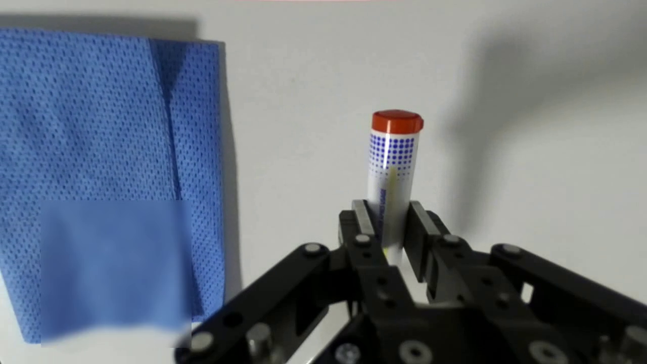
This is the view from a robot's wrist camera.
What's the spatial distance between point column 450, row 154 and the orange marker @ column 394, row 161? about 10.5 cm
is the orange marker @ column 394, row 161 closer than 8 cm to the camera no
distance camera point column 532, row 93 about 22.9 cm
Camera distance of point column 450, row 154? about 23.8 cm
Please report the distance between the lens and point column 353, row 95. about 21.6 cm
